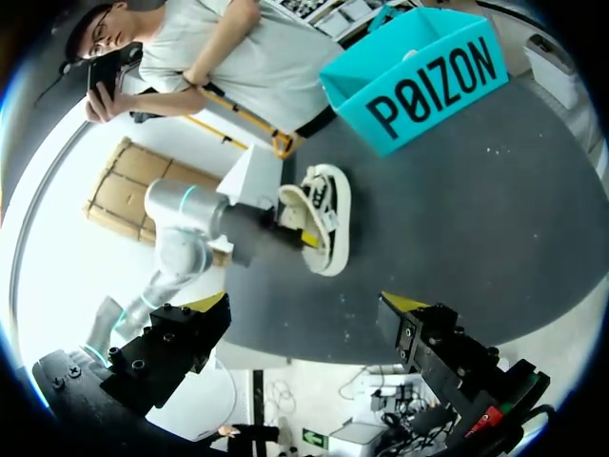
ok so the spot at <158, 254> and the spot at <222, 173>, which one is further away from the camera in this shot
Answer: The spot at <222, 173>
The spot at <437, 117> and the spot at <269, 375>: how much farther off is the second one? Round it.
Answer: Approximately 43 inches
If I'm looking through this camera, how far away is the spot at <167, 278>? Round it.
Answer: Approximately 14 inches
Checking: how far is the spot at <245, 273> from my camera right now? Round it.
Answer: Approximately 27 inches
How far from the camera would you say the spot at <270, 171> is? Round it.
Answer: Approximately 28 inches
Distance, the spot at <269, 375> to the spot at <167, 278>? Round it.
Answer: Approximately 63 inches
